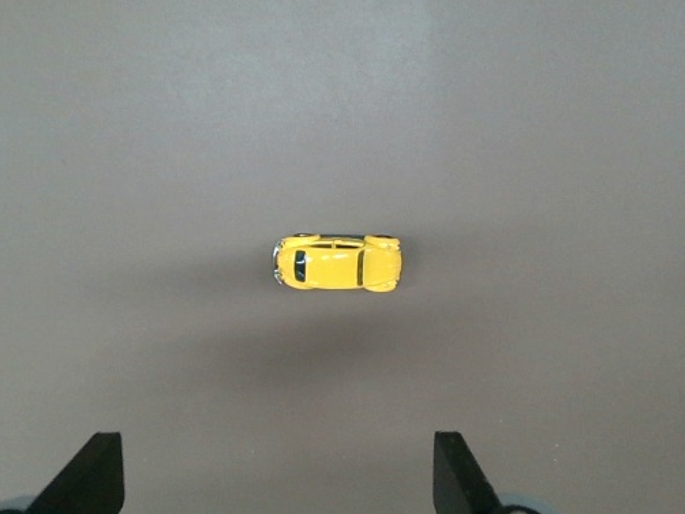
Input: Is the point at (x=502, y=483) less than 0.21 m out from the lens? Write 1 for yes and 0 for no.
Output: 0
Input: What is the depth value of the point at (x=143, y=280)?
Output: Measured from the camera, the point at (x=143, y=280) is 0.459 m away.
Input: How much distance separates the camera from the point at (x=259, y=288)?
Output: The camera's distance to the point at (x=259, y=288) comes out to 0.468 m.
